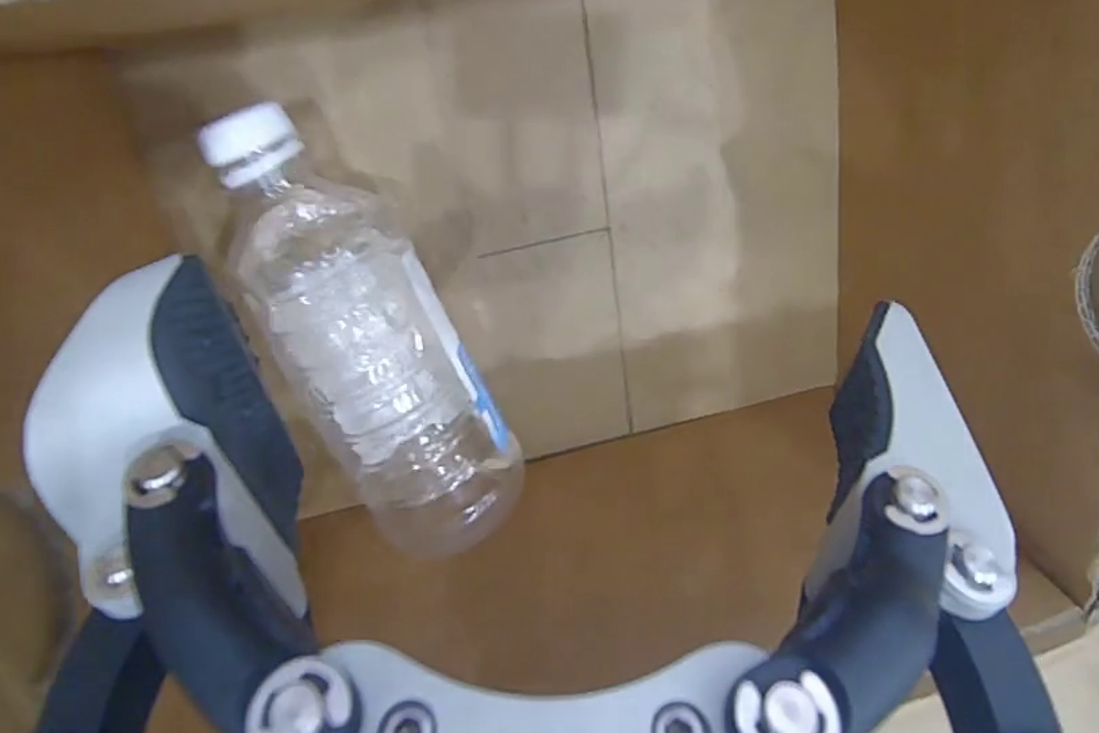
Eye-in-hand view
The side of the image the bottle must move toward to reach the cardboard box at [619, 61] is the right.
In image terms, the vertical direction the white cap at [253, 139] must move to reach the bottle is down.
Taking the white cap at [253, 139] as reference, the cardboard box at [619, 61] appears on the right side in the photo.
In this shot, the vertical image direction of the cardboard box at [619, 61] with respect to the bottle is up.
